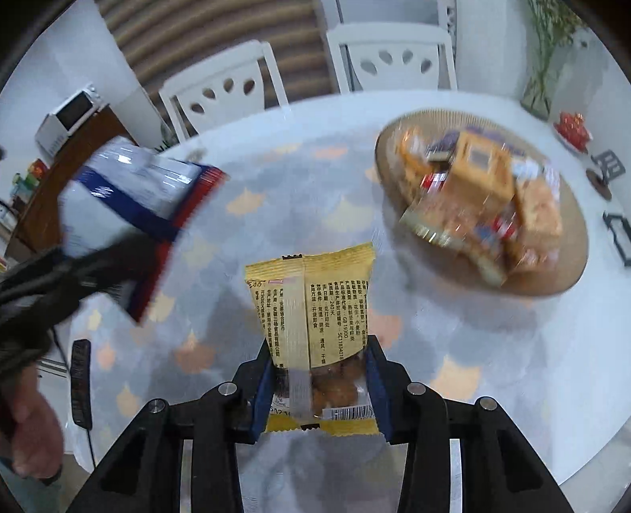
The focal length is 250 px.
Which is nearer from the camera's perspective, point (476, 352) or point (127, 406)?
point (476, 352)

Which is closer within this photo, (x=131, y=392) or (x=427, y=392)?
(x=427, y=392)

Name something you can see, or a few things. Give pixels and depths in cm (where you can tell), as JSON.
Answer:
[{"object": "yellow snack packet", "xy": [315, 311], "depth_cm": 10.4}, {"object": "dark remote", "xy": [81, 384]}, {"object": "blue bag", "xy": [131, 199], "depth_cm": 11.2}]

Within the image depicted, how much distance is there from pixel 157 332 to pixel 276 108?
53.7cm

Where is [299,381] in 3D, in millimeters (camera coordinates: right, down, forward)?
(-7, 53, 96)

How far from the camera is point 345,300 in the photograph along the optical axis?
106 mm

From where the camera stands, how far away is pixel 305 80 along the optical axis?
1.410 m

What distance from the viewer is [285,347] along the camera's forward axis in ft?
0.328

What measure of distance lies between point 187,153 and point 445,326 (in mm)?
619

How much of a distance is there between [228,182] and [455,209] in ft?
1.092

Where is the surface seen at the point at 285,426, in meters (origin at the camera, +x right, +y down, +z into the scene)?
(-0.014, 0.080, 0.096)

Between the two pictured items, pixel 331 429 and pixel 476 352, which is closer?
pixel 331 429

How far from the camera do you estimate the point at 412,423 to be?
6.0 cm

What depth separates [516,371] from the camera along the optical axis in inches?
6.40

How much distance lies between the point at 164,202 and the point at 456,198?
21.4 centimetres

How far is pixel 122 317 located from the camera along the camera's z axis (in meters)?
0.291

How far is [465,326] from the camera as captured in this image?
20.1 cm

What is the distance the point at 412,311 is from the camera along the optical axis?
0.221 meters
